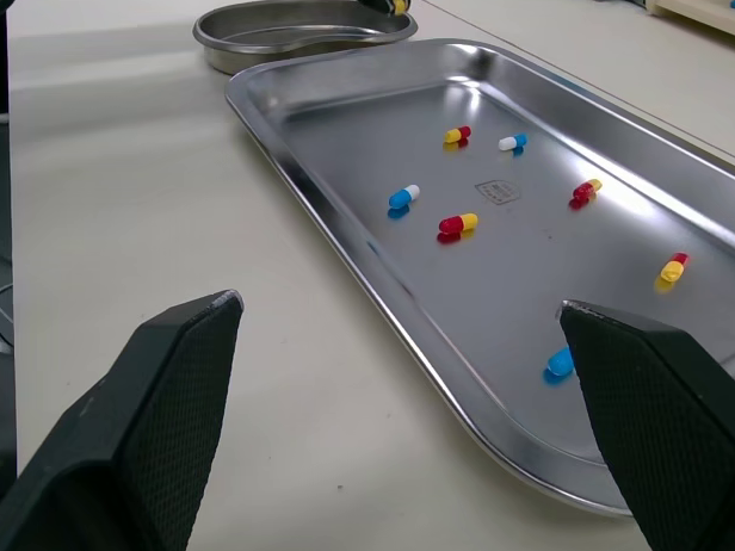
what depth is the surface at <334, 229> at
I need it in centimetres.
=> 18.6 centimeters
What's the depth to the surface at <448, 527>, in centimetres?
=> 12.8 centimeters
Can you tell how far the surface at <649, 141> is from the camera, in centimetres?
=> 26.3 centimeters
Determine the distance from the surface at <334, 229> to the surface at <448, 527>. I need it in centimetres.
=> 11.1 centimeters
